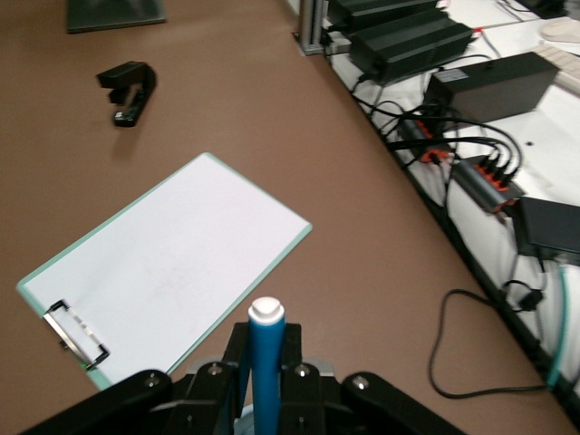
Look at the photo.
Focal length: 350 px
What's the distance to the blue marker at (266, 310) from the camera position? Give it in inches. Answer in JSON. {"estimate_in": 5.7}
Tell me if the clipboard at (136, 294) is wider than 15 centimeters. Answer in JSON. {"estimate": true}
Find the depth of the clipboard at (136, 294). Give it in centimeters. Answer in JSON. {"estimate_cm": 42.1}
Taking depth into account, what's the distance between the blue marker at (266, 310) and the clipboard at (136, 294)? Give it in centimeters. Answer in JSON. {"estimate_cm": 33.2}
